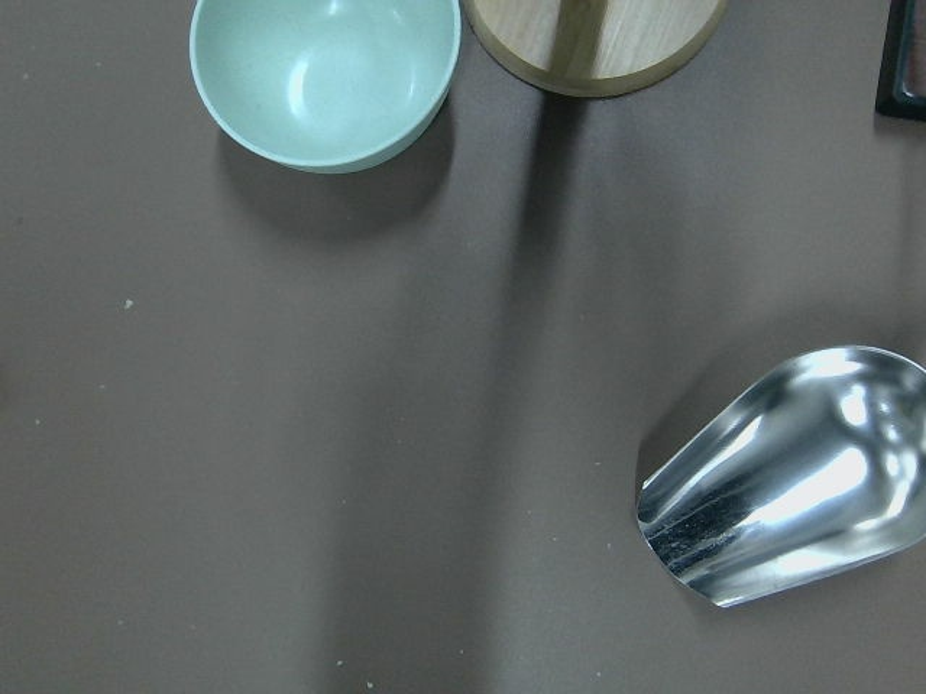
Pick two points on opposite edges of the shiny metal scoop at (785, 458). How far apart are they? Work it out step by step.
Real span ≈ 9.7 cm
Edges: (759, 379), (825, 577)
Span in the image = √((825 - 759)² + (577 - 379)²) = 209 px
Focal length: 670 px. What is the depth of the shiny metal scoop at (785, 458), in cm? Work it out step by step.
Depth = focal length × real span / span in the image = 670 × 9.7 / 209 = 31.1 cm
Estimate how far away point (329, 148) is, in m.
0.364
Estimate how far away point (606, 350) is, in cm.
35.2
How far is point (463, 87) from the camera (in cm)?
37.3
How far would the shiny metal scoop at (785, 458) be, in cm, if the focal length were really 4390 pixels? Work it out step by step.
Depth = focal length × real span / span in the image = 4390 × 9.7 / 209 = 203.7 cm
